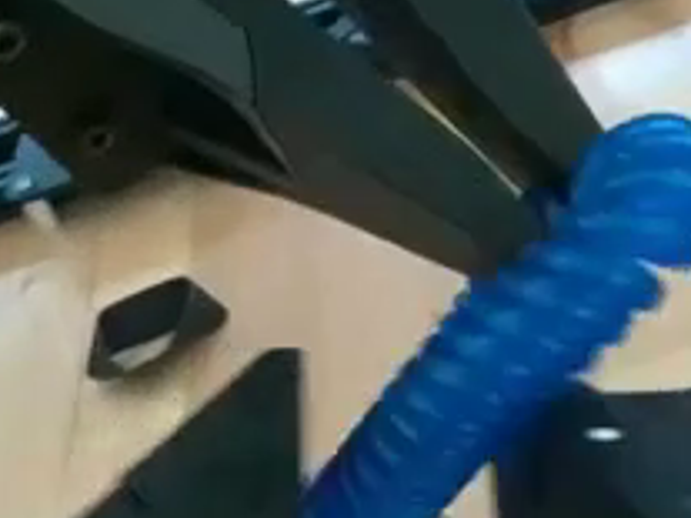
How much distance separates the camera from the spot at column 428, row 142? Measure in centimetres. 11.1 centimetres
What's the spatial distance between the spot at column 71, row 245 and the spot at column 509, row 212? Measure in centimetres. 41.4 centimetres
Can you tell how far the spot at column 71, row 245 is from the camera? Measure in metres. 0.499 metres
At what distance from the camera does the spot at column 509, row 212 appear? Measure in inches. 4.4 inches
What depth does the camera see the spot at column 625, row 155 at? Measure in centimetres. 10.4 centimetres
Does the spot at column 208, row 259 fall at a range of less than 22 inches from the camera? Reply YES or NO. YES
